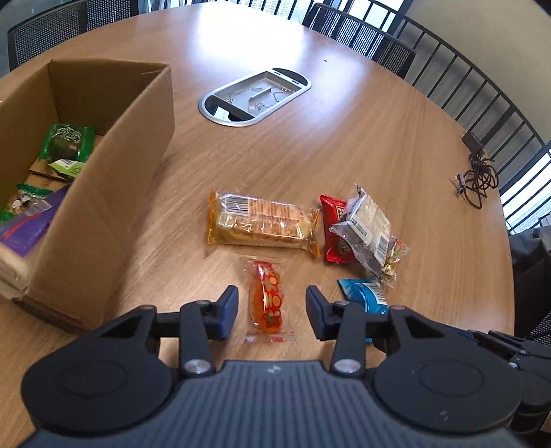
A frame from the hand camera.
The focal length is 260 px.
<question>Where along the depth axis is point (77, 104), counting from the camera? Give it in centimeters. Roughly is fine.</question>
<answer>19</answer>
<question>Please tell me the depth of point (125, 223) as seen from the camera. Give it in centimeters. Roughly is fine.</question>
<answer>16</answer>
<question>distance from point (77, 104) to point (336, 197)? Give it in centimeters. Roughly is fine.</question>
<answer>31</answer>
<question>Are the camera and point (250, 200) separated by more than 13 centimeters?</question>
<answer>yep</answer>
